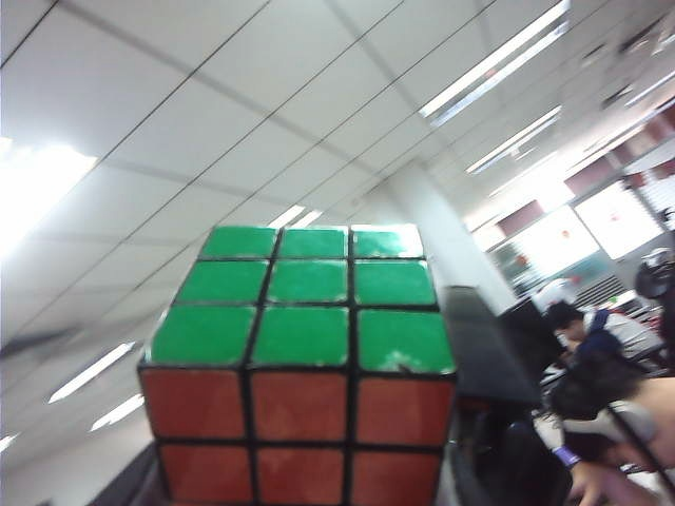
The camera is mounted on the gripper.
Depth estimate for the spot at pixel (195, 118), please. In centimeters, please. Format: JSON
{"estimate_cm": 229}

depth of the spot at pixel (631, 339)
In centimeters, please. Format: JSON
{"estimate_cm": 289}

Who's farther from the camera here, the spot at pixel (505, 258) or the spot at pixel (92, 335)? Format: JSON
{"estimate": "spot at pixel (505, 258)"}

